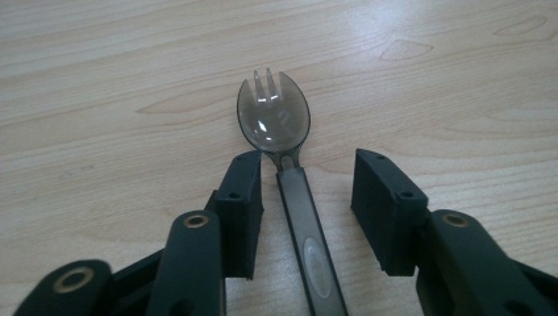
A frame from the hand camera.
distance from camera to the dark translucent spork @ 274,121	11.1 centimeters.
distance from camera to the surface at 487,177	12.1 centimeters.
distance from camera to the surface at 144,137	13.7 centimeters.
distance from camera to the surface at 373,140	13.2 centimeters.
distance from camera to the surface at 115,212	11.9 centimeters.
